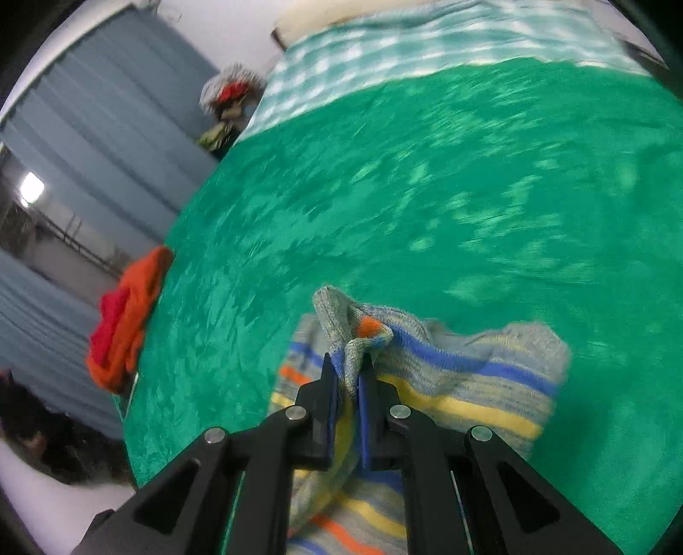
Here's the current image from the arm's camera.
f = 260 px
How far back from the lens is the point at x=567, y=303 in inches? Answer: 5.5
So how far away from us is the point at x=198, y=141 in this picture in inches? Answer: 59.5
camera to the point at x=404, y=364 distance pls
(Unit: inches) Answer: 5.0
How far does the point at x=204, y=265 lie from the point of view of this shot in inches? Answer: 19.7
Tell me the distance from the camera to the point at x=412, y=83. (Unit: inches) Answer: 18.8
